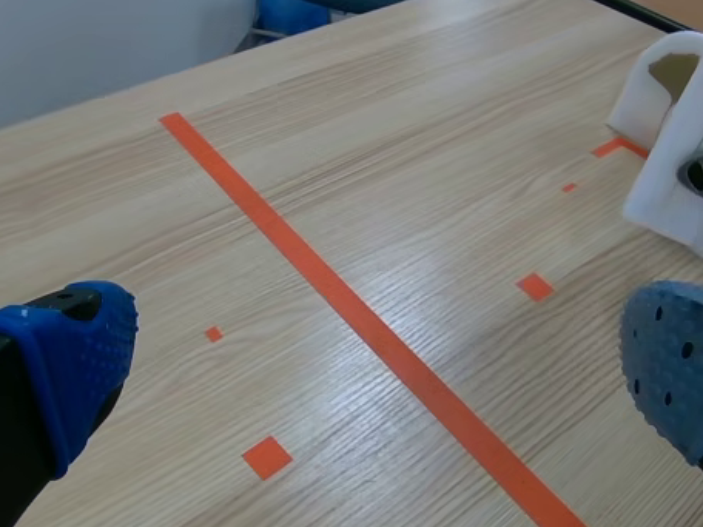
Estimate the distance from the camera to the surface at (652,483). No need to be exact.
Approximately 0.33 m.

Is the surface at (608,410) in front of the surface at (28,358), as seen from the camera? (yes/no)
No

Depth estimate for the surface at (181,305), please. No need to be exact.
Somewhere near 0.39 m.

